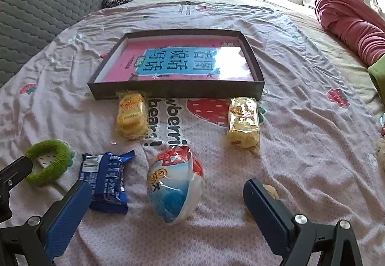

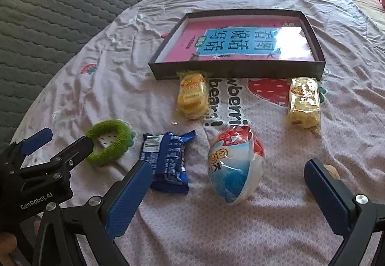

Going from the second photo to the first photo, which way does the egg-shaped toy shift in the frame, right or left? left
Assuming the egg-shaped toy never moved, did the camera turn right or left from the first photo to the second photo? left
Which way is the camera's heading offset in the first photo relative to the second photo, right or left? right
